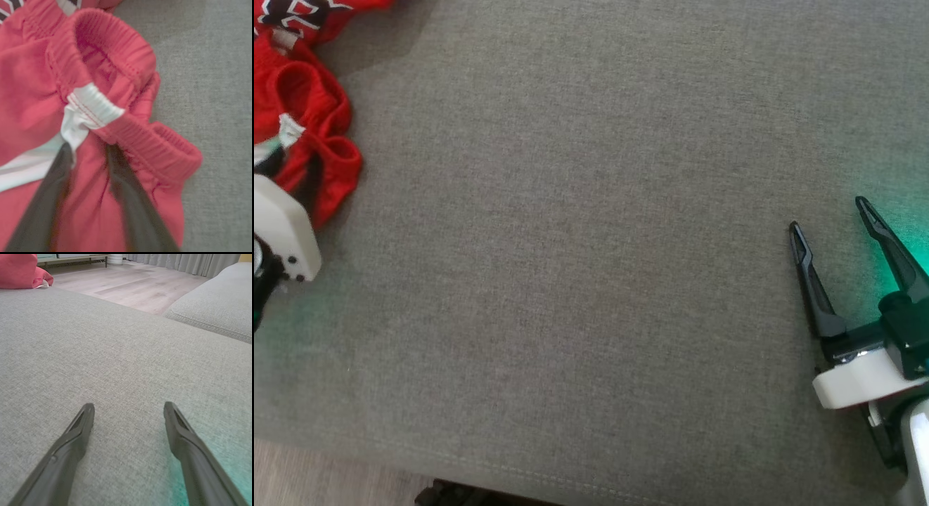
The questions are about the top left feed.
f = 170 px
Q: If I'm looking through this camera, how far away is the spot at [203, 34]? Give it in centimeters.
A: ~13.8 centimeters
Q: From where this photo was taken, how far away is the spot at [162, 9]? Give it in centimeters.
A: ~14.5 centimeters
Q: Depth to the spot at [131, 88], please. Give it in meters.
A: ~0.089 meters
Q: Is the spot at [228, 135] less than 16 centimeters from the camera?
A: Yep
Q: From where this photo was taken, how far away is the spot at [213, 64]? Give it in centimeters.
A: ~12.9 centimeters
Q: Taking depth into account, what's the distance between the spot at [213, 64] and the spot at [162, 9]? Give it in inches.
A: ~2.4 inches
